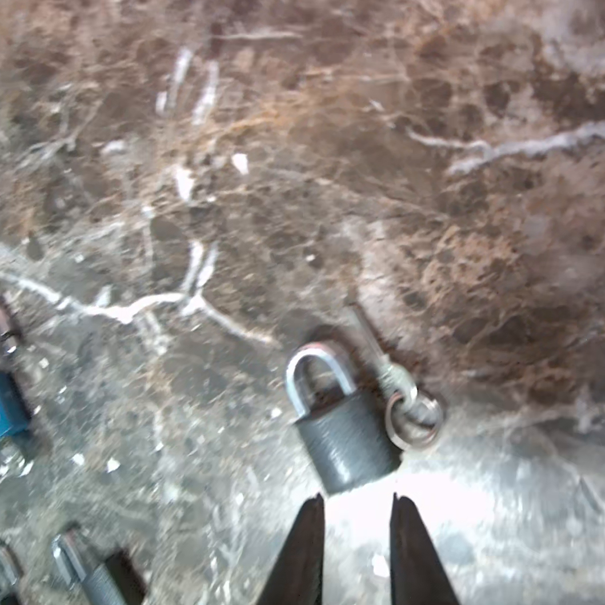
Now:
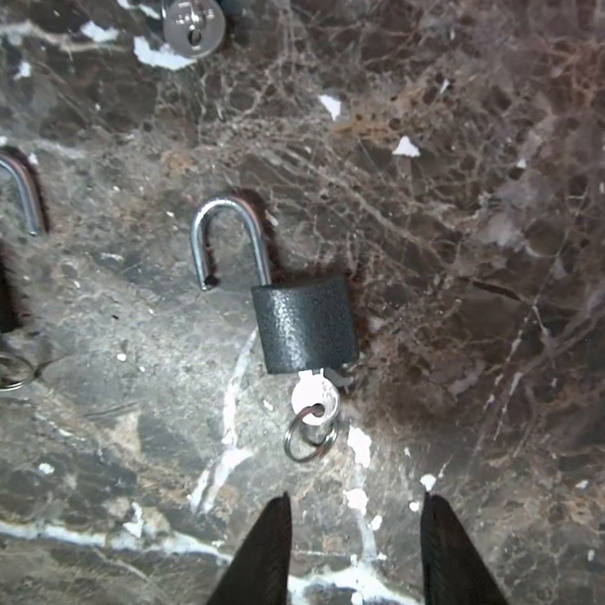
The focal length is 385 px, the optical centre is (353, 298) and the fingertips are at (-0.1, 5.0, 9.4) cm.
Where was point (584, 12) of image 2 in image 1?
[141, 346]
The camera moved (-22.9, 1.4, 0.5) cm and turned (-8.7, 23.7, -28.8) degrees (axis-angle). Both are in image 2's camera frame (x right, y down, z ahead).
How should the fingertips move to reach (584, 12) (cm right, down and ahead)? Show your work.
In image 1: (141, 346)
Lens distortion: small
Without the rotation = (141, 346) rotated by (8.7, -23.7, 28.8) degrees = (-126, 87)
Disparity in x = -126 - 584 = -710 px
Pixels from centre = -126 - 353 = -479 px
Depth = (focal length · move right - pixels from centre · move ahead) / disparity = (385 · (-22.9) - (-479) · 0.5) / (-710) = (-8816.5 - (-239.5)) / (-710) = -8577 / (-710) = 12.1 cm
Right of the camera ≈ 7.3 cm
Down from the camera ≈ -8.5 cm
Offset = (right, down, depth) - fingertips = (7.3, -8.5, 12.1) - (-0.1, 5.0, 9.4) = (7.4, -13.5, 2.7) cm
Between the fingers? no
